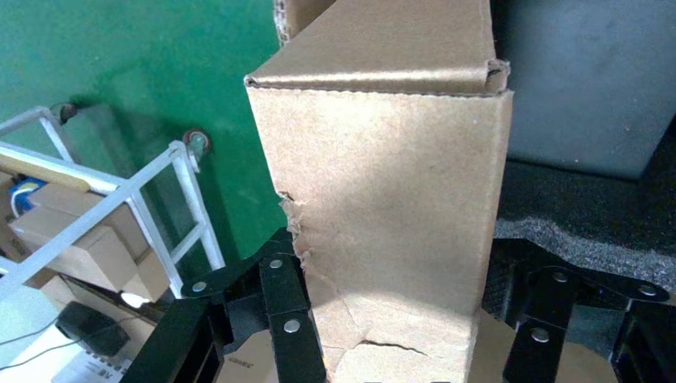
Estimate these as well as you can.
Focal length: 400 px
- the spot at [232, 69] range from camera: 128.0 centimeters
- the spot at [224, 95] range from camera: 135.6 centimeters
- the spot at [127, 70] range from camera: 147.9 centimeters
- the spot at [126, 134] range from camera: 170.9 centimeters
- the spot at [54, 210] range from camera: 119.8 centimeters
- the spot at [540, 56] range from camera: 37.2 centimeters
